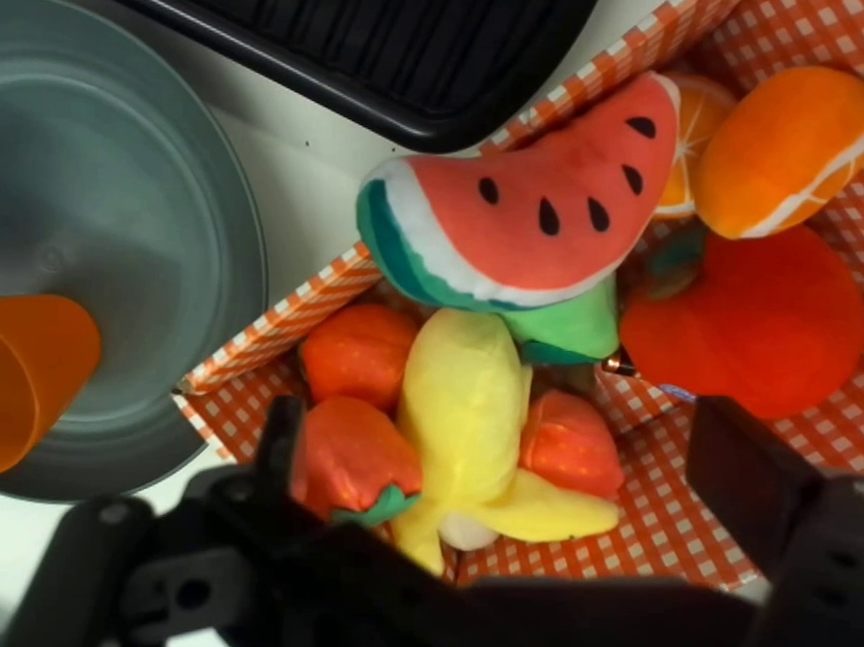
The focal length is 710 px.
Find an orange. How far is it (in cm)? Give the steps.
Location: (789, 150)
Edges: (738, 102), (831, 198)
Span in the image = √((831 − 738)² + (198 − 102)²) = 134 px
Real span ≈ 4.2 cm
Depth = focal length × real span ÷ span in the image = 710 × 4.2 ÷ 134 = 22.3 cm
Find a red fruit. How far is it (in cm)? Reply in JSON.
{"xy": [750, 326], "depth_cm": 24.4}
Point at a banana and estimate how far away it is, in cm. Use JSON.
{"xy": [464, 413], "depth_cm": 27.2}
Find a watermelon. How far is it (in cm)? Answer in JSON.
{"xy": [537, 184], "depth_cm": 19.8}
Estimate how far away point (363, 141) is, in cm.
33.1
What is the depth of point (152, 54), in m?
0.302
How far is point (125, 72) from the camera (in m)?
0.327
